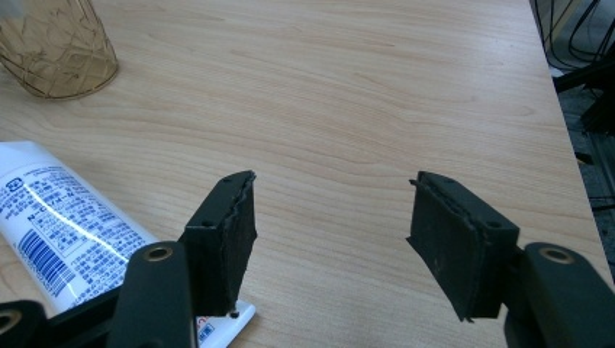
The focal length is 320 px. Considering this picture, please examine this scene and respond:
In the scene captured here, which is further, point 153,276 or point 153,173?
point 153,173

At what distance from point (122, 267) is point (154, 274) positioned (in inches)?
3.45

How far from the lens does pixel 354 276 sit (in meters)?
0.157

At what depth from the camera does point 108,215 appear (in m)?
0.146

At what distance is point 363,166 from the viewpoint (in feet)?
0.663

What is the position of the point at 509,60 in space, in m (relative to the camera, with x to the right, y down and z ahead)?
(0.183, -0.103, 0.281)

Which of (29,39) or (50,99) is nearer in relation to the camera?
(29,39)

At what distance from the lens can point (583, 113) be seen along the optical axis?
1096mm

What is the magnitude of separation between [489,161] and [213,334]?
191 mm

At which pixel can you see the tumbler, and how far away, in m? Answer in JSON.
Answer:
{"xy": [55, 47], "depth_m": 0.219}

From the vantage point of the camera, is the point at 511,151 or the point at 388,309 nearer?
the point at 388,309

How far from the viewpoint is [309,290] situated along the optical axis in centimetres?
15.2

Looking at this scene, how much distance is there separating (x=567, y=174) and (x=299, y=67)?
209mm

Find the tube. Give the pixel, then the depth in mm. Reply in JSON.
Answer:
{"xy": [58, 224], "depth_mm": 137}

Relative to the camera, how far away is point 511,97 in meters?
0.248

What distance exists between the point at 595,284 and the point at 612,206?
1187mm

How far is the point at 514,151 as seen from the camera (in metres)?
0.211

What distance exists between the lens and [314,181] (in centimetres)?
19.3

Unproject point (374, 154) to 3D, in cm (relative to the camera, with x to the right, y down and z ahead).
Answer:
(4.5, -1.4, 20.8)
